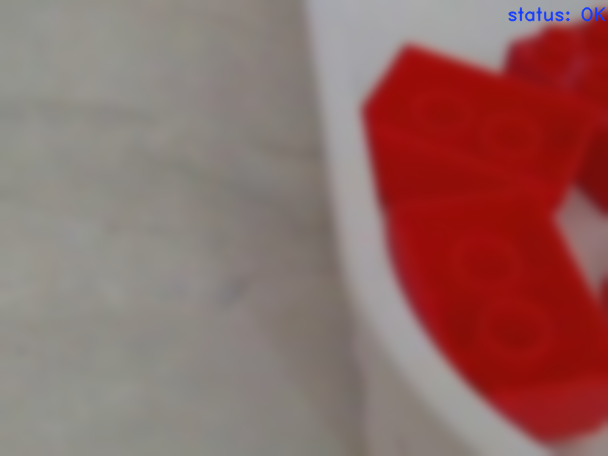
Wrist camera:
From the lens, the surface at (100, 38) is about 9.8 inches away.
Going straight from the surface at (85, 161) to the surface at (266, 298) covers 2.4 inches.
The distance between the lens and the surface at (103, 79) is 9.3 inches.
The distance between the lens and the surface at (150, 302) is 7.2 inches.
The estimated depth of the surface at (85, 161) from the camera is 8.4 inches.
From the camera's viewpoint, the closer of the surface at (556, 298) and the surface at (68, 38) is the surface at (556, 298).
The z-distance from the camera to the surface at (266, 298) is 7.3 inches.
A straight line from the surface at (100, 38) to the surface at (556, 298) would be 6.1 inches long.
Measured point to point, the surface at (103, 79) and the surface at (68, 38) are 0.9 inches apart.
